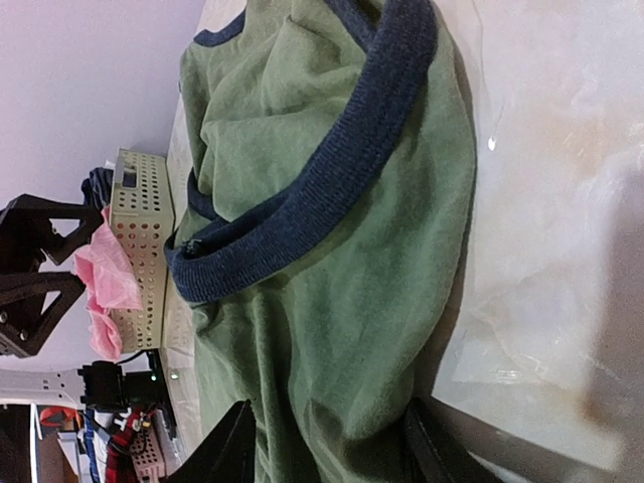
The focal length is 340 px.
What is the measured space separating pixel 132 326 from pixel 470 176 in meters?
0.53

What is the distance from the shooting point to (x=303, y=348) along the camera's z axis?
0.368 ft

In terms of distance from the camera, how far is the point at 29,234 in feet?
0.67

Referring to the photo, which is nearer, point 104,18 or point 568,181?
point 568,181

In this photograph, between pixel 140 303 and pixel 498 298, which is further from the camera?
pixel 140 303

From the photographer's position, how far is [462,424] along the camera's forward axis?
8.2cm

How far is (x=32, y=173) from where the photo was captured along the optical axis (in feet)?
1.41

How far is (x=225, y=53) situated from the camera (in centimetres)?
24.0

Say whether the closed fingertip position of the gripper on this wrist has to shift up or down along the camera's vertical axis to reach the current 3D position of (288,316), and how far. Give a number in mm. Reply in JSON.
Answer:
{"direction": "up", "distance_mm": 25}

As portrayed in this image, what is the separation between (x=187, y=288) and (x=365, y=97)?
9.1 centimetres

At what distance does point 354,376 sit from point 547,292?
55 mm

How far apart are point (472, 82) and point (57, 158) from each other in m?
0.61

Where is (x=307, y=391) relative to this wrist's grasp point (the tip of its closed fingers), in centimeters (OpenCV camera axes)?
(-0.6, -0.4, 1.1)

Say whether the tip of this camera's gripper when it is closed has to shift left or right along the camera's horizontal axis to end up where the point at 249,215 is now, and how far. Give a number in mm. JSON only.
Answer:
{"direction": "left", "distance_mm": 30}

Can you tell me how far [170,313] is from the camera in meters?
0.43

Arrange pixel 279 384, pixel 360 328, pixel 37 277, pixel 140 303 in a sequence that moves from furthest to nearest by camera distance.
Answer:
pixel 140 303
pixel 37 277
pixel 279 384
pixel 360 328

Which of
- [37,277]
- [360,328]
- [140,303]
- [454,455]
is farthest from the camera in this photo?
[140,303]

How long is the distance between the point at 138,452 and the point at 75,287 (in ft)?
2.55

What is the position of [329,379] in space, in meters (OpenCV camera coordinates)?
(0.002, 0.041, 0.097)

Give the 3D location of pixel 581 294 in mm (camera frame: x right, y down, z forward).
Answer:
(56, 12, 60)

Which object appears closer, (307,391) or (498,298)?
(498,298)

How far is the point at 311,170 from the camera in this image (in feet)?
0.32

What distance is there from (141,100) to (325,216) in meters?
0.53

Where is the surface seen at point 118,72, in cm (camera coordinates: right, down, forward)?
(-32.5, -26.5, 43.2)

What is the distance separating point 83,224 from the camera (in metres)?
0.22

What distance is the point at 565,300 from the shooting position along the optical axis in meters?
0.06

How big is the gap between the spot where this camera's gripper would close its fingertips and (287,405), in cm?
2.7
